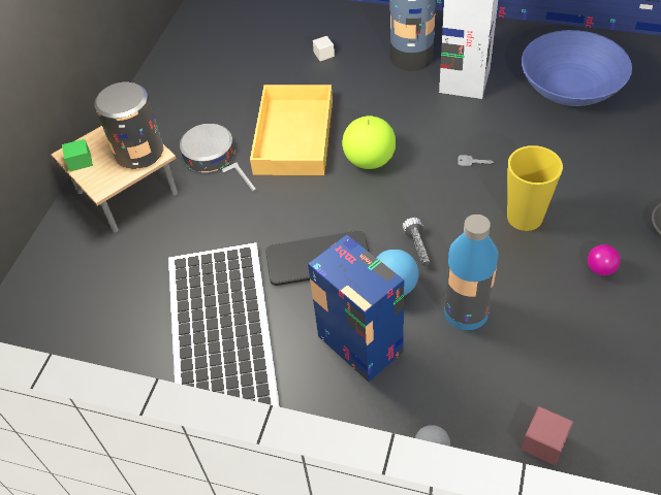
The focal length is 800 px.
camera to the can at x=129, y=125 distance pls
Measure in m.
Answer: 1.11 meters
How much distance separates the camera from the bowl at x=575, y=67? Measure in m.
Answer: 1.38 meters
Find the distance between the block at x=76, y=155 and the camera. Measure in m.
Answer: 1.17 meters
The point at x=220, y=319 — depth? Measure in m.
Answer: 1.09 meters
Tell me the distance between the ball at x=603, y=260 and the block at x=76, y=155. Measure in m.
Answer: 0.76 meters
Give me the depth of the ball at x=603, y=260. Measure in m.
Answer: 1.09 meters
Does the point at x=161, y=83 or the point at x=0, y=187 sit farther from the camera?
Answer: The point at x=161, y=83
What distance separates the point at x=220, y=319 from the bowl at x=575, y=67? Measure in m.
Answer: 0.76 meters
